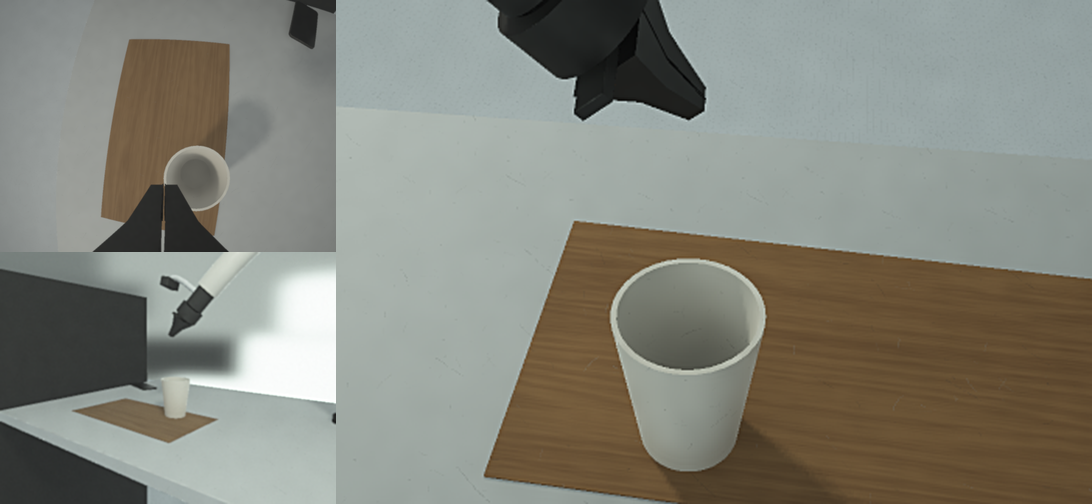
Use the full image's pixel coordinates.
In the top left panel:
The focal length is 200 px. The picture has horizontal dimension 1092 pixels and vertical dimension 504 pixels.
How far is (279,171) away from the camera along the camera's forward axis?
1.012 feet

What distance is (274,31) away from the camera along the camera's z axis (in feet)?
1.17

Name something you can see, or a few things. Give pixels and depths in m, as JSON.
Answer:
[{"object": "phone", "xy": [304, 25], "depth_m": 0.344}, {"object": "cup", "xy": [198, 176], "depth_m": 0.320}]

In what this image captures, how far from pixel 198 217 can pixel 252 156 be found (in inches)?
5.52

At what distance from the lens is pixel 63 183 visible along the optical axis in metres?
0.35

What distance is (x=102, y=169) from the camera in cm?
34.7

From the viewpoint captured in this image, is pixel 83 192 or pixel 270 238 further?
pixel 83 192

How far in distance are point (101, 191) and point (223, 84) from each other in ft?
0.99

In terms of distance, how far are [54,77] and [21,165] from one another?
31.25 inches

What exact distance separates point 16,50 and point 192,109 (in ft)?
7.27

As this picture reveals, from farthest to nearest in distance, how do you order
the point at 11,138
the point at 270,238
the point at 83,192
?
the point at 11,138 > the point at 83,192 > the point at 270,238

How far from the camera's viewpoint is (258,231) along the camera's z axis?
0.29m

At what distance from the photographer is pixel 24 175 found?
1.30 m

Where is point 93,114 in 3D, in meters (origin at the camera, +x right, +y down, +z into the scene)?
(-0.146, -0.023, 0.369)

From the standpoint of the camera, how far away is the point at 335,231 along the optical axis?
0.27 meters

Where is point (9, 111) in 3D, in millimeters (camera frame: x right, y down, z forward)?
(-1490, -140, 1434)

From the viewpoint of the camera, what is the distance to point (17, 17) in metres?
1.71
